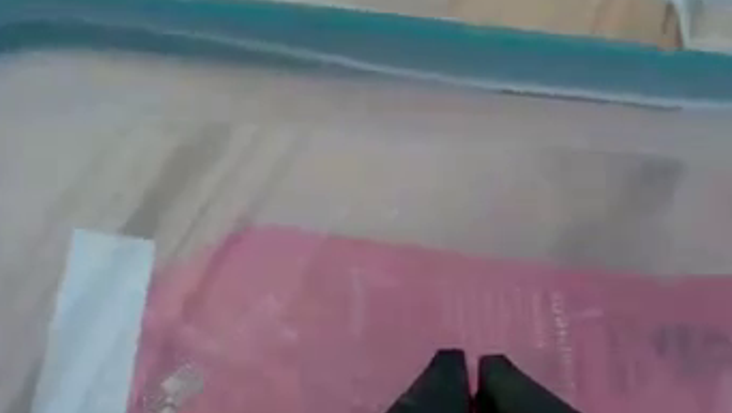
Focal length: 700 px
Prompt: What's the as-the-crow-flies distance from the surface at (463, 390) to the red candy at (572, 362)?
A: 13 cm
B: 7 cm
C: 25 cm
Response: B

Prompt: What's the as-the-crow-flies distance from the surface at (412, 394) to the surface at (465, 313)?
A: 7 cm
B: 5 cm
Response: A

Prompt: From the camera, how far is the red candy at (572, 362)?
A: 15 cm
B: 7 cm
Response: A

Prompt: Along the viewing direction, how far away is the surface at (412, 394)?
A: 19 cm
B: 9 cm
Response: B

